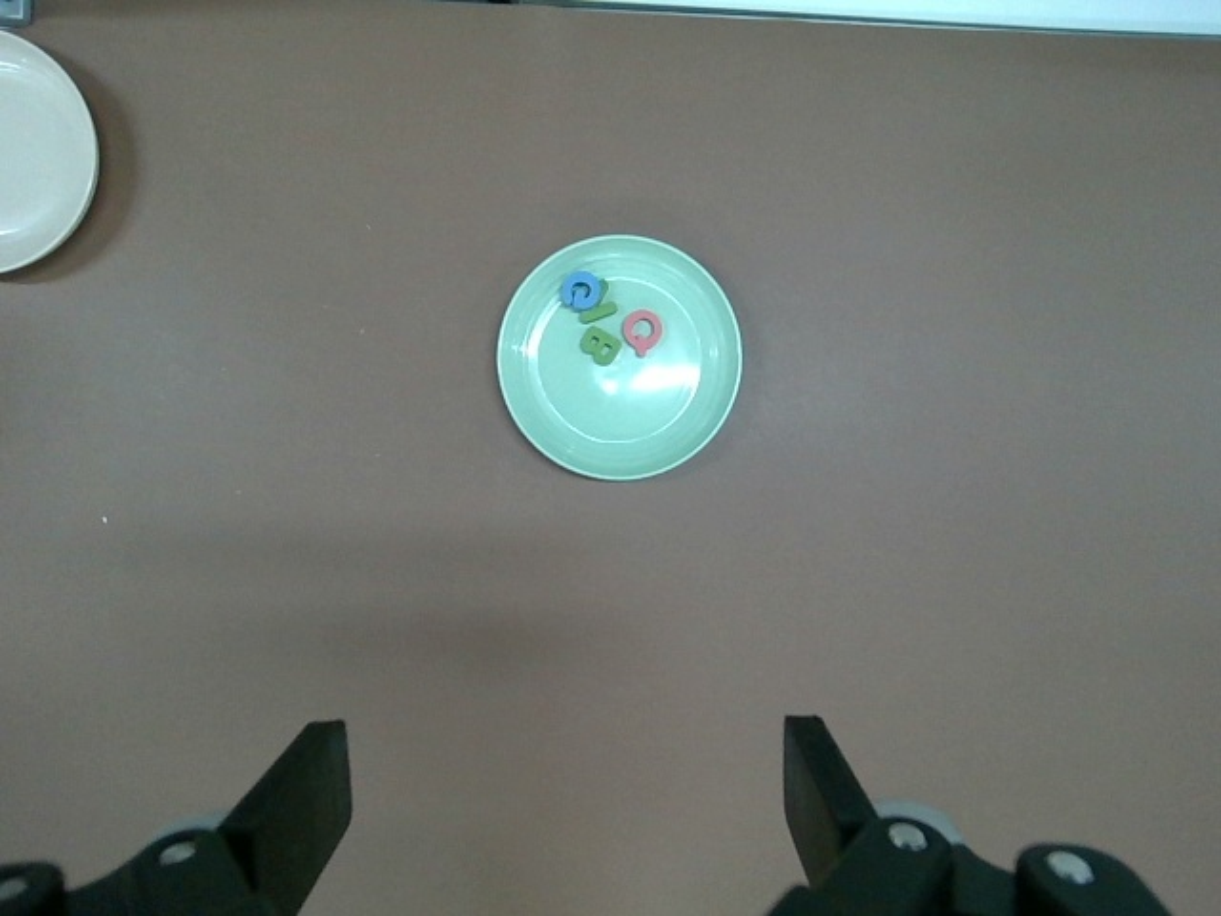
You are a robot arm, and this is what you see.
Side to side, the width of the green plate is about 197 mm.
